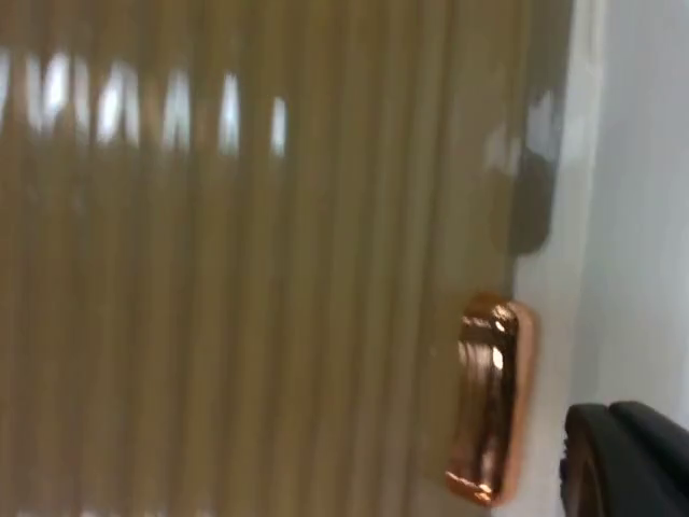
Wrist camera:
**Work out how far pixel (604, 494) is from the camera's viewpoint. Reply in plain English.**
The depth at pixel (604, 494) is 0.089 m.

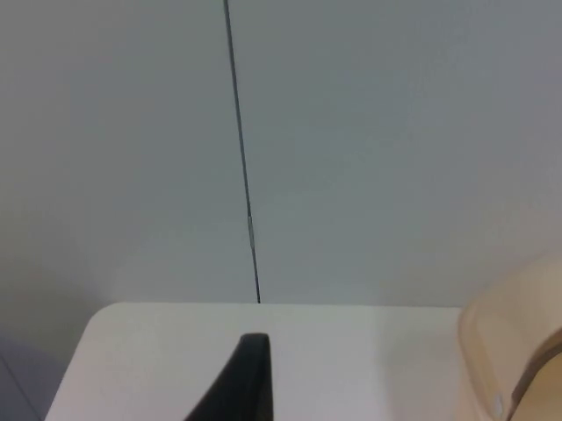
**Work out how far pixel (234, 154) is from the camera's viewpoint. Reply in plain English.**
The depth at pixel (234, 154) is 0.554 m.

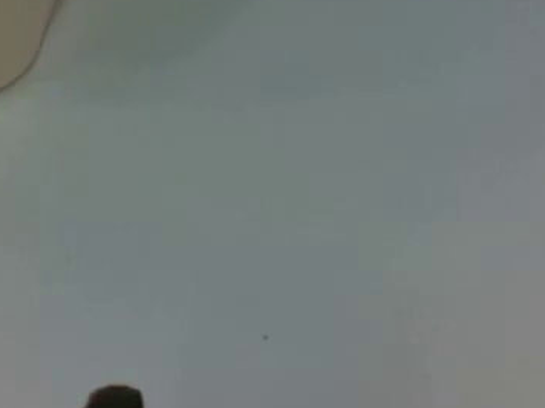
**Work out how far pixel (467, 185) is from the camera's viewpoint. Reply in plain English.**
The depth at pixel (467, 185) is 0.526 m.

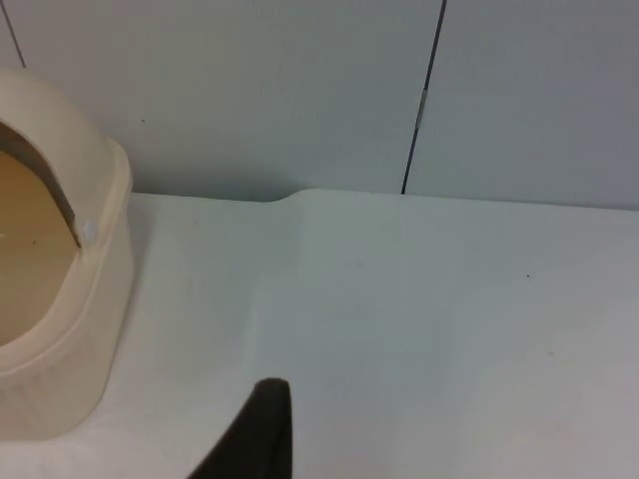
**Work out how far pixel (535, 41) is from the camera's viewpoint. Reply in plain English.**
The depth at pixel (535, 41) is 0.568 m.

